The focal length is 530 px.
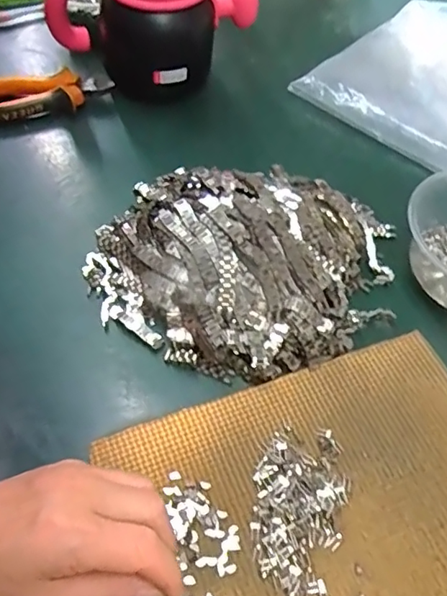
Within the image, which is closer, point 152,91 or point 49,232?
point 49,232

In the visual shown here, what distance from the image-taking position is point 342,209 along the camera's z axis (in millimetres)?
444

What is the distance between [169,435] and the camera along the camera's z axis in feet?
1.165

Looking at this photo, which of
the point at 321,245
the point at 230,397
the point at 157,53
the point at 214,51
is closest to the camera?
the point at 230,397

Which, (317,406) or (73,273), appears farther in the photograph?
(73,273)

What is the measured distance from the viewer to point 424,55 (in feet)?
1.997

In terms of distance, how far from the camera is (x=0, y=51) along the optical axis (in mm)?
622

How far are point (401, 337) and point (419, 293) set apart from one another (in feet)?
0.180

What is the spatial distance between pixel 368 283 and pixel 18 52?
0.476m

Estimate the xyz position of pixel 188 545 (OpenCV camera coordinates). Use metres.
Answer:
(-0.021, 0.148, 0.315)

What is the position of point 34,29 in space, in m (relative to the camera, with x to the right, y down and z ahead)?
(-0.237, -0.336, 0.641)

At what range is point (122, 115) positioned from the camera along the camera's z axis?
0.565 metres

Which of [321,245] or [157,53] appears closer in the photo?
[321,245]

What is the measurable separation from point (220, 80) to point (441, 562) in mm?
499

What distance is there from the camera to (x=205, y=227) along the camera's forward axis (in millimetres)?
401

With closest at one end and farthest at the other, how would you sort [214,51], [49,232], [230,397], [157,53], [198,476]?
[198,476]
[230,397]
[49,232]
[157,53]
[214,51]

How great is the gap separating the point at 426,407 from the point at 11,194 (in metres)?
0.399

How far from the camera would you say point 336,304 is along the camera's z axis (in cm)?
40.8

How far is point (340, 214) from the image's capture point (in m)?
0.440

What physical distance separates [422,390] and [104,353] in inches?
9.30

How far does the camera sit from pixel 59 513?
0.255 metres

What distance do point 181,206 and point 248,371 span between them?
14.3cm

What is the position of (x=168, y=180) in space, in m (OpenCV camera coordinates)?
(-0.051, -0.107, 0.478)
